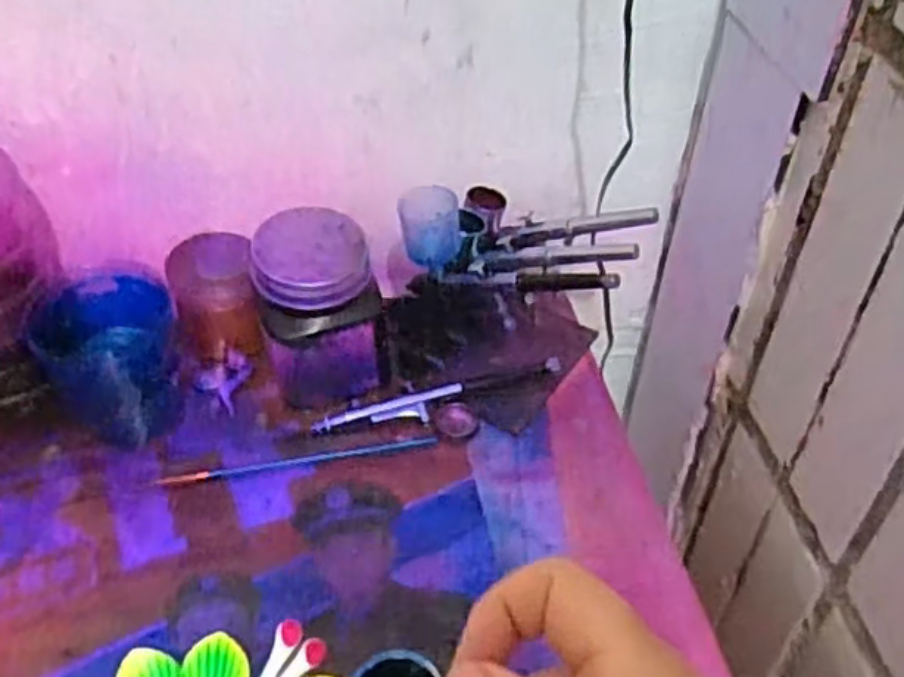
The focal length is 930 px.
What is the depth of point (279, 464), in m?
0.515
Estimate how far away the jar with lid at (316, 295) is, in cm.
53.2
